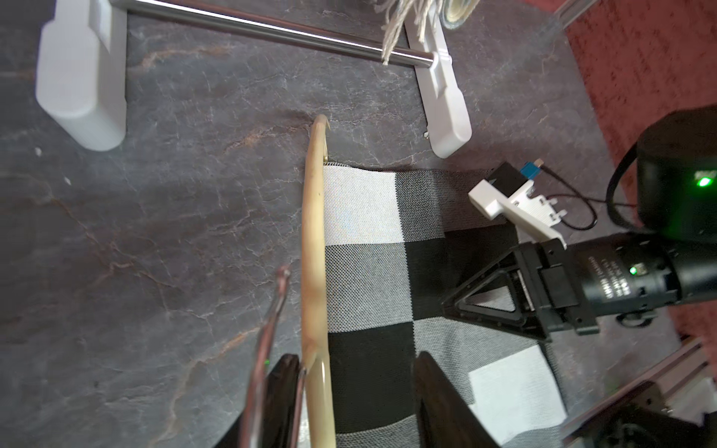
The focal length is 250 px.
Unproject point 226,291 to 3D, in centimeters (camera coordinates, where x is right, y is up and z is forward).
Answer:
(-11.2, -5.6, 21.8)

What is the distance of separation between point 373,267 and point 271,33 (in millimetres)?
268

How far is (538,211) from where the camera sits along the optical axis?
0.23 m

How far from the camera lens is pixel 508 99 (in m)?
0.45

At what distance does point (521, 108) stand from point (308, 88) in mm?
391

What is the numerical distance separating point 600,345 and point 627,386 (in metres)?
0.07

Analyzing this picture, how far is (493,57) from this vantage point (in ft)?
1.52

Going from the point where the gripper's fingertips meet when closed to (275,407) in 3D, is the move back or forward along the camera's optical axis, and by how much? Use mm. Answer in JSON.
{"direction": "back", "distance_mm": 24}

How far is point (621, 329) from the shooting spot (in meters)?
0.41

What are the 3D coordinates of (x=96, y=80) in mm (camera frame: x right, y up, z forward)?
(-188, 97, 182)

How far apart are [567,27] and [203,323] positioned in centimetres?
95.9

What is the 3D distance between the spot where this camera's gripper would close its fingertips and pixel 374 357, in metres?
0.17

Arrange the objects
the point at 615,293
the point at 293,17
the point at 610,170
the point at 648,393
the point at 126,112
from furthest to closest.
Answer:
the point at 610,170 → the point at 648,393 → the point at 293,17 → the point at 126,112 → the point at 615,293

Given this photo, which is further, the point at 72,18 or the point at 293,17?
the point at 293,17

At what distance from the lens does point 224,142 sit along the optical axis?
0.815 feet

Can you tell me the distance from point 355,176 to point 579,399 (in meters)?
0.41

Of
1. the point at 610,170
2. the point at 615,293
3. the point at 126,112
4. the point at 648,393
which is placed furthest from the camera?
the point at 610,170

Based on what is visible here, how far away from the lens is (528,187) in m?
0.23

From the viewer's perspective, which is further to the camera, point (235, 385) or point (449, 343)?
point (449, 343)

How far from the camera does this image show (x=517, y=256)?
193mm

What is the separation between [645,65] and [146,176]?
887 millimetres

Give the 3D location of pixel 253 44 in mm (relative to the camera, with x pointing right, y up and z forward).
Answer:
(-116, 190, 286)

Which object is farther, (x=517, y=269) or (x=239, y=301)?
(x=239, y=301)

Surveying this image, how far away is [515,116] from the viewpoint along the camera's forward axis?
444mm

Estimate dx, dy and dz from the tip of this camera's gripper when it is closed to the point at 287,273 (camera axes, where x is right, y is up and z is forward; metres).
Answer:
(-0.064, 0.006, 0.140)

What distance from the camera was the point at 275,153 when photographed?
26.5 cm

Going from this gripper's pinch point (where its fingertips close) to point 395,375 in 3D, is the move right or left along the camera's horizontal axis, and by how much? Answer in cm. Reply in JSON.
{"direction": "right", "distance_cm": 3.9}
